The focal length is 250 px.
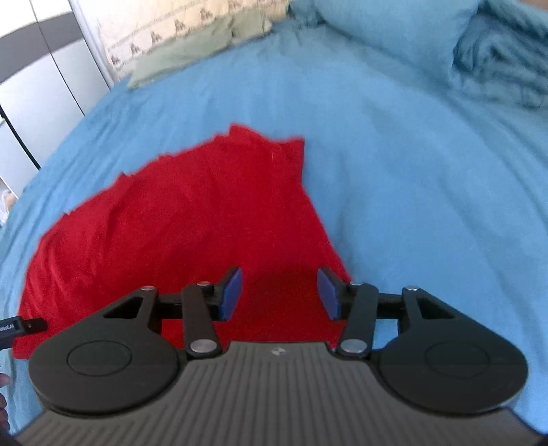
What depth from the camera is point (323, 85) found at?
15.11 inches

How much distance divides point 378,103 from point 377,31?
25.4cm

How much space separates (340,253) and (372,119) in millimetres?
185

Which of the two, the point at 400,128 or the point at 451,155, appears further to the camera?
the point at 400,128

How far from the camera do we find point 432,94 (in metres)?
0.286

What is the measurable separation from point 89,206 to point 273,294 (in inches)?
13.77

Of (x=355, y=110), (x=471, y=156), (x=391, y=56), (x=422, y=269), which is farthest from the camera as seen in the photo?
(x=391, y=56)

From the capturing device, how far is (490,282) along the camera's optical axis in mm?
130

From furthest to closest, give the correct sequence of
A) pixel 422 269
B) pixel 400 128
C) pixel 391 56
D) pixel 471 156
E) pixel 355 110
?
pixel 391 56
pixel 355 110
pixel 400 128
pixel 471 156
pixel 422 269

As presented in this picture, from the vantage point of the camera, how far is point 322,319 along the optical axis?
13.9 cm

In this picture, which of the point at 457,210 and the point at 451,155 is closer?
the point at 457,210

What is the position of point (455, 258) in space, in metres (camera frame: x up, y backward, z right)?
(-0.031, -0.151, 0.123)

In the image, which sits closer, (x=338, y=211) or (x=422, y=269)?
(x=422, y=269)

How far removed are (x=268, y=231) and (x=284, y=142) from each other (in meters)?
0.123

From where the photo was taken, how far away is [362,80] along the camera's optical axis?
1.182 feet

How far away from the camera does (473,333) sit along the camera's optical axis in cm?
5.2

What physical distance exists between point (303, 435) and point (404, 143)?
267mm

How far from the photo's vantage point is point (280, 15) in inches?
40.95

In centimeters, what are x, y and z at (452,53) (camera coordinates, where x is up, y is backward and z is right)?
(21.6, -23.7, 23.0)

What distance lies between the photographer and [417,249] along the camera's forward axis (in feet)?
0.544

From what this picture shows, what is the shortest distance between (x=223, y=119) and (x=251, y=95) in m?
0.084

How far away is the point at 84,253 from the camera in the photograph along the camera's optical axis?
0.806 feet

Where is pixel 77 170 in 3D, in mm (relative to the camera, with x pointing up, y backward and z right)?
(107, -477, -499)
